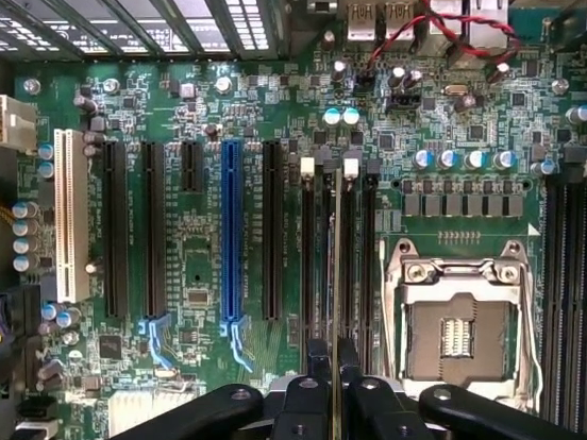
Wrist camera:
Question: Please report the distance between the lens and pixel (349, 197). [inches] No need to be exact.
Answer: It's roughly 8 inches from the lens.

Question: Is pixel (141, 70) less than 10 inches from the camera? Yes or no?
Answer: Yes.

Question: What is the true 3D distance from pixel (141, 70) to pixel (196, 60), in inches? No need to be exact.
Answer: Best guess: 1 inch.

Question: Length of the straight line joining pixel (349, 197) and pixel (541, 102), in inches? No need to be exact.
Answer: About 4 inches apart.

Question: Pixel (332, 108) is less than 4 inches from camera, true? Yes or no?
Answer: No.

Question: How far is pixel (541, 102) from where the picture was taken, in inches? No need to be exact.
Answer: Roughly 8 inches from the viewpoint.

Question: Estimate the distance from the camera to pixel (196, 60). [inches] No need to be exact.
Answer: 9 inches or so.

Question: Distance from camera to pixel (264, 99): does it exceed 5 inches? Yes or no?
Answer: Yes.

